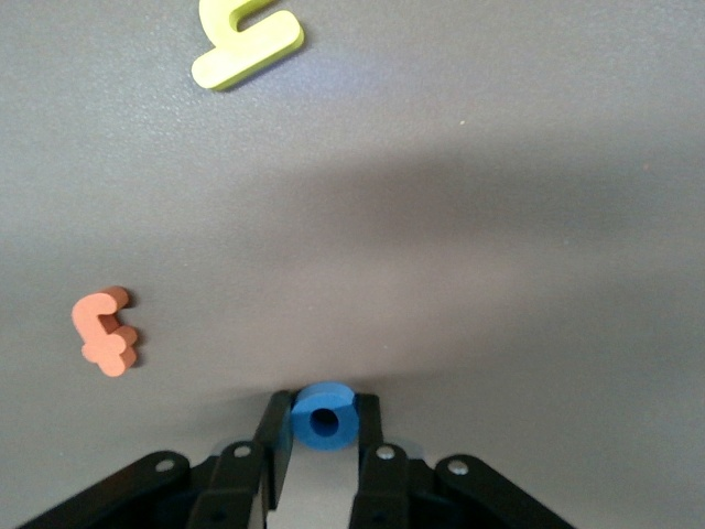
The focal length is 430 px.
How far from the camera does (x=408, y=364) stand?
15.1 centimetres

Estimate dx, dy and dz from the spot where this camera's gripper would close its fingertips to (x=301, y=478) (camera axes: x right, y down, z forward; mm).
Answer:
(-10, 23, 2)

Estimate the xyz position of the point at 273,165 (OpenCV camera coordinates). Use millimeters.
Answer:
(-26, -32, 135)

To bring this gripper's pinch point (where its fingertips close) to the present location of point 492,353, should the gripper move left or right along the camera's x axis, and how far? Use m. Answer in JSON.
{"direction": "right", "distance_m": 0.059}

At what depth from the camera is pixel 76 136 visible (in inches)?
5.34

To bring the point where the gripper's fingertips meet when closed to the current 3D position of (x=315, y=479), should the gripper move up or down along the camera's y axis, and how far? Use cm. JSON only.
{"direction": "down", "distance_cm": 2.4}

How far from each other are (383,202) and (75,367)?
130mm

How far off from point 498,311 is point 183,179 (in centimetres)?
11.3

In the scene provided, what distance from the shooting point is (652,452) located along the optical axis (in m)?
0.154

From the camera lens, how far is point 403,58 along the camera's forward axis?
0.125m

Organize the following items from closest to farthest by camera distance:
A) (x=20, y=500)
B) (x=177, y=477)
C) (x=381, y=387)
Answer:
(x=177, y=477) → (x=381, y=387) → (x=20, y=500)

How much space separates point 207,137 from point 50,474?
0.152m

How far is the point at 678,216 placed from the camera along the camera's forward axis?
5.21 inches

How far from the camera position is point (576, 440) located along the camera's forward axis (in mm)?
155

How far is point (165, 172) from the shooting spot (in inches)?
5.41

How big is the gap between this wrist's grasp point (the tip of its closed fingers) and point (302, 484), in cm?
2.8

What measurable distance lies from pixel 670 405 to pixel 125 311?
19.6 centimetres

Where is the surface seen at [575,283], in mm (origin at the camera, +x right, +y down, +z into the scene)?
(73, 6, 140)

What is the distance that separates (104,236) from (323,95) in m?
0.088

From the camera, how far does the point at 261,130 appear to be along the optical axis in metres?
0.133

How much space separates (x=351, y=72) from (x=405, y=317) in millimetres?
80

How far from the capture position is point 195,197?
0.139 metres

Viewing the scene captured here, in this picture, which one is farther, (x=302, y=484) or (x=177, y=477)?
(x=302, y=484)

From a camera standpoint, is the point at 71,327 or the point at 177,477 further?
the point at 71,327

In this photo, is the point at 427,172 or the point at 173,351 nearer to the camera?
the point at 427,172

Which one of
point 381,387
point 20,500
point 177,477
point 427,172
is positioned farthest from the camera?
point 20,500

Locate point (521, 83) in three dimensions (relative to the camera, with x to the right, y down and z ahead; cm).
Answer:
(4.9, -5.4, 12.5)
